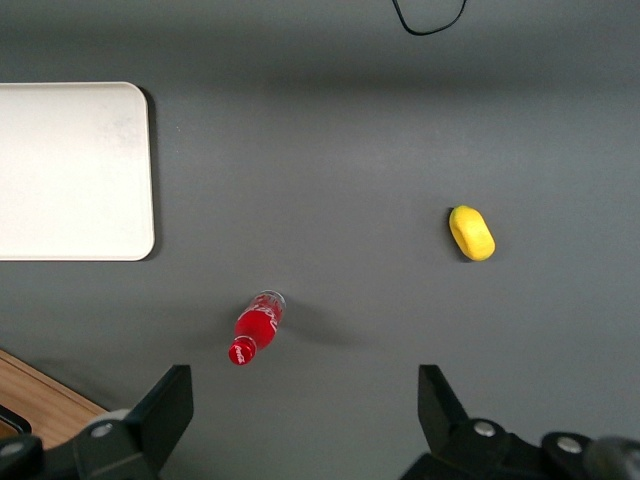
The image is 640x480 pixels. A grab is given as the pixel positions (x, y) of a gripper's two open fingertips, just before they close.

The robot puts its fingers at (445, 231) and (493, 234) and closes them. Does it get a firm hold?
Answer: Yes

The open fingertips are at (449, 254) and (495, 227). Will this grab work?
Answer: Yes

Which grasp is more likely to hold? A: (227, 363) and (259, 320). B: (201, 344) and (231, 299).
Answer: A

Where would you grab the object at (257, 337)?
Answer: [[230, 331], [258, 359]]

